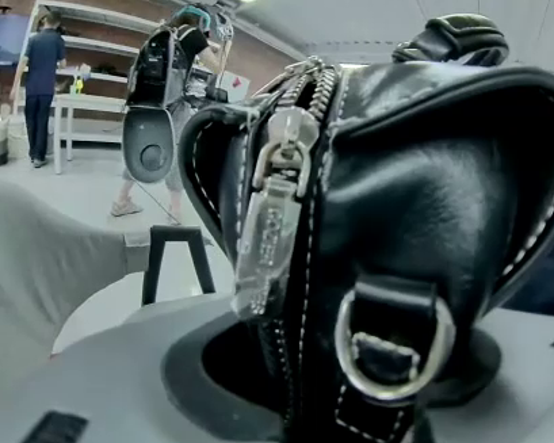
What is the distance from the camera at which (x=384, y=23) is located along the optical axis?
1.932m

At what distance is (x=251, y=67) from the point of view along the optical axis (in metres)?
3.309

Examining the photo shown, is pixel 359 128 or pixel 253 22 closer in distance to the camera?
pixel 359 128

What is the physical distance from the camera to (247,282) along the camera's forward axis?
0.084 m

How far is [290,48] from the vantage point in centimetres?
342.6

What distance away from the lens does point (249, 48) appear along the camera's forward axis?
3145 mm

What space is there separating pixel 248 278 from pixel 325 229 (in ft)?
0.120

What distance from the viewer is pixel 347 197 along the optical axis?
7.0 cm

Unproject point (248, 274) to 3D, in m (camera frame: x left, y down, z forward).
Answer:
(0.012, 0.021, 0.084)

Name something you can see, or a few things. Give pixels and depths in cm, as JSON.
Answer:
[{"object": "zip-pull", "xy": [258, 237], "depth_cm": 8.1}]

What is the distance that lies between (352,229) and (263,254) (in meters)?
0.036

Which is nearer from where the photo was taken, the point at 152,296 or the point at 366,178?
the point at 366,178

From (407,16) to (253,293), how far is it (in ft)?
11.729

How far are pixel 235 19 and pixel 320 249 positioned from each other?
4.476 m

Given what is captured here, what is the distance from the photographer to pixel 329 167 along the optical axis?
0.071m

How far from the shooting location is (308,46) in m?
3.506

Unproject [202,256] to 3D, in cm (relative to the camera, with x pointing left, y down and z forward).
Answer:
(19.3, 9.2, 53.6)

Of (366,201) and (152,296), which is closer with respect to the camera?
(366,201)
